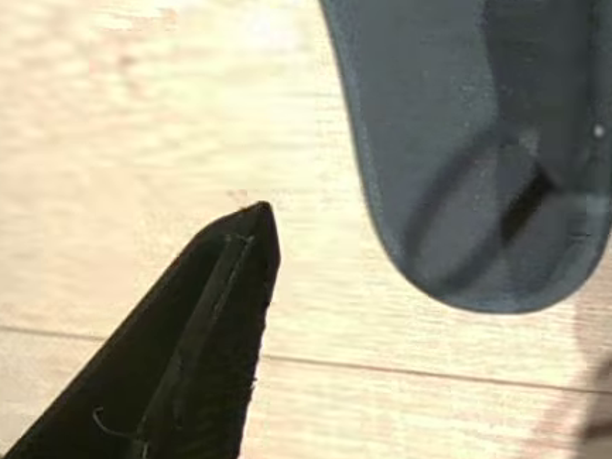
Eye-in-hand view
which one is more distant the slippers at (484, 43) or the surface at (36, 168) Answer: the surface at (36, 168)
